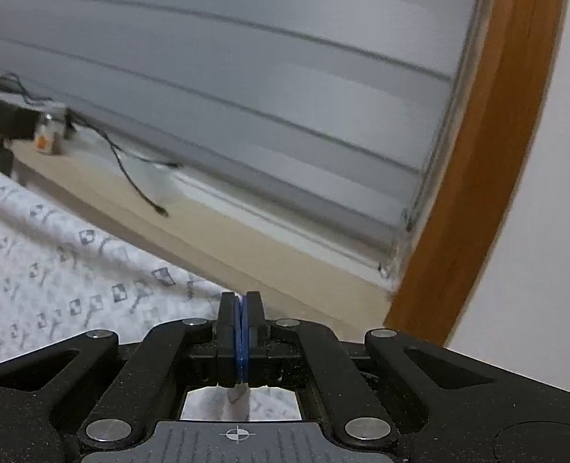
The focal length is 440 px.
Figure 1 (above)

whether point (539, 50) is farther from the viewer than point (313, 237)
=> Nope
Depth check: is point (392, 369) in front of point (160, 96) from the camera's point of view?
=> Yep
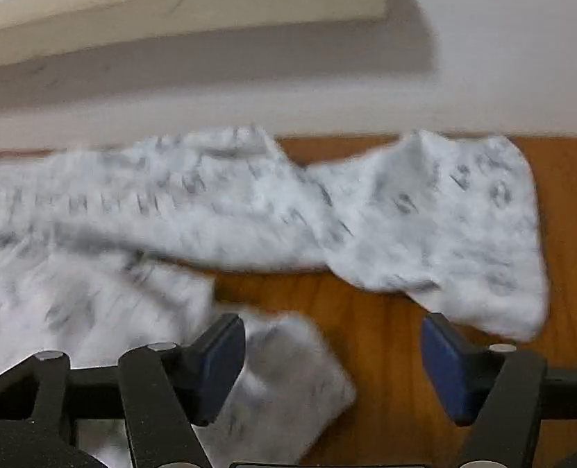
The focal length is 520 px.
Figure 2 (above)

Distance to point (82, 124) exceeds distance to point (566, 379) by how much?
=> 28.2 cm
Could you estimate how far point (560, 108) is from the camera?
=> 28.7 cm
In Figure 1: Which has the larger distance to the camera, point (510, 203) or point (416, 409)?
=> Point (510, 203)
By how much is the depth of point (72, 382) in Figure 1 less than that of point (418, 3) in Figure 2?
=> 20.5 cm
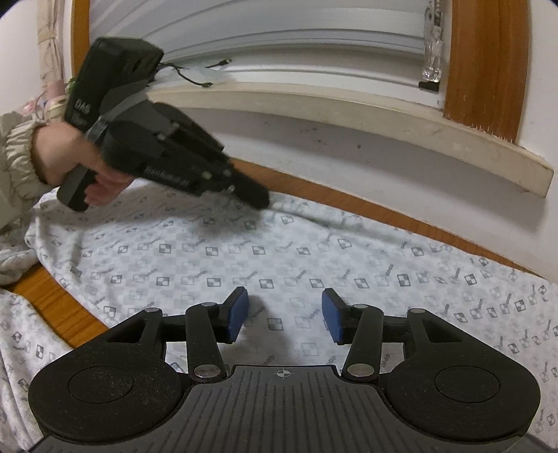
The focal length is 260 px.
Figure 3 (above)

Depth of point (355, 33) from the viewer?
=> 24.0 cm
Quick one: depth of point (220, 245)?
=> 19.4 cm
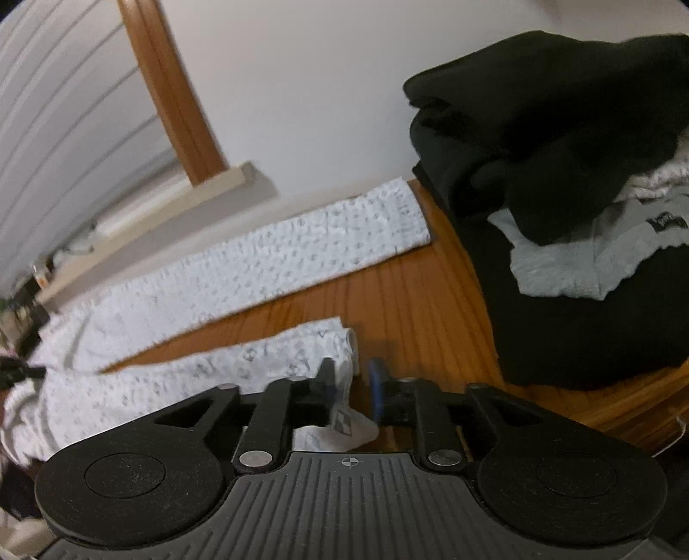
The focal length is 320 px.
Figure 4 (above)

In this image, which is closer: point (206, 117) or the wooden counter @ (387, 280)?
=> The wooden counter @ (387, 280)
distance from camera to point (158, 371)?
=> 23.5 cm
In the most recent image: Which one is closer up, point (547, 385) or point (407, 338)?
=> Point (547, 385)
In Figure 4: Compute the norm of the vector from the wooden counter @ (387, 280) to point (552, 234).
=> 14.3 cm
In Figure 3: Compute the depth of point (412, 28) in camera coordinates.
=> 20.1 cm
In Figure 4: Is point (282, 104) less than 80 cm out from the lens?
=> Yep
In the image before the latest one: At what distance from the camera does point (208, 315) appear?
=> 8.8 cm
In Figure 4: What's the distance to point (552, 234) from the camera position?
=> 18.1 cm
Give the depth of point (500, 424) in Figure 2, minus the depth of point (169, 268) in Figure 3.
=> -10.2 cm
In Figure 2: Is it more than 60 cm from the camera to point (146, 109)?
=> Nope
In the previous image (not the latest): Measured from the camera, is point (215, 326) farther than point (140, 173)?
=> Nope
